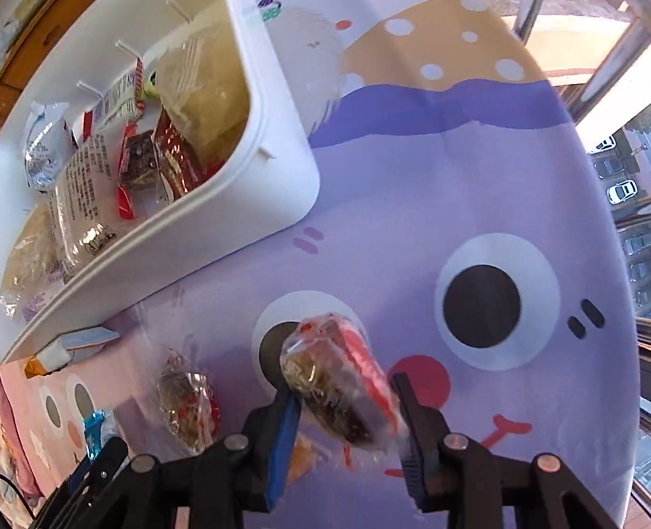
What's the distance to the purple cartoon cloth located at (447, 201) from the camera position? [cm] No need to be exact. Digits only. -> 14
